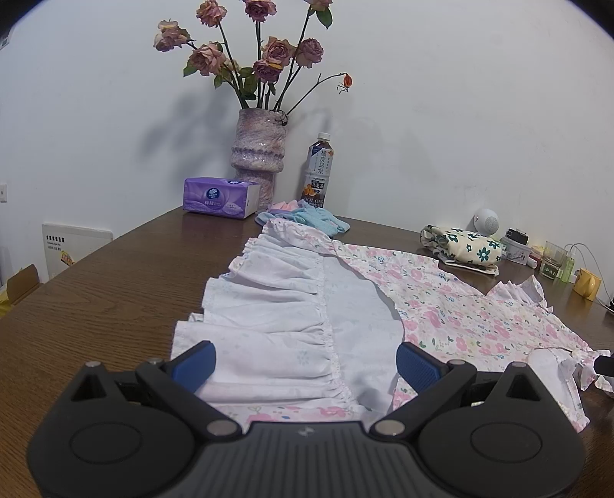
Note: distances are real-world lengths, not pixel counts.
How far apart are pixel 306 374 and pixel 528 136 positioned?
103.4 cm

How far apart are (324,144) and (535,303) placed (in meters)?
0.58

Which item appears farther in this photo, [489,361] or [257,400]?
[489,361]

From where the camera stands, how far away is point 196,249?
363 millimetres

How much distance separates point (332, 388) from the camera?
17.1cm

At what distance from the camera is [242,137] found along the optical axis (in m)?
0.59

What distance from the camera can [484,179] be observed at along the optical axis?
0.72 m

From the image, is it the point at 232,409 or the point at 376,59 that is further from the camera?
the point at 376,59

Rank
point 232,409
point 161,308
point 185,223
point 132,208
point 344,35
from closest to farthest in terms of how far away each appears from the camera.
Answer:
1. point 232,409
2. point 161,308
3. point 185,223
4. point 344,35
5. point 132,208

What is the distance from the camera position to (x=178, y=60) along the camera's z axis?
1.930 ft

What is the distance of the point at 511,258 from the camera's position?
739 mm

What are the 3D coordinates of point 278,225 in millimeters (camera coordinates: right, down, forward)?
(-41, -75, 405)

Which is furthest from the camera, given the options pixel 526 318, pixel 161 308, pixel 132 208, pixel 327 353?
pixel 132 208

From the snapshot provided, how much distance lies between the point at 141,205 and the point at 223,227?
18.98 inches

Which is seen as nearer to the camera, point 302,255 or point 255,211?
point 302,255

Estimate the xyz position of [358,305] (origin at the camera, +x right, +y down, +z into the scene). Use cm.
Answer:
(5.1, 2.8, 28.3)

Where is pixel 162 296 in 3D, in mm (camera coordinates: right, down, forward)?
(-136, 18, 244)

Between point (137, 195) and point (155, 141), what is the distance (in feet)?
0.57

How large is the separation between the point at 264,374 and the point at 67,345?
0.15 m

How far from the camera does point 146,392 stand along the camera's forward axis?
3.02 inches

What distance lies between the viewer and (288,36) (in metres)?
0.57

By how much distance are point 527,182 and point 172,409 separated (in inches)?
42.60

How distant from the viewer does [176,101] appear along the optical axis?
640mm
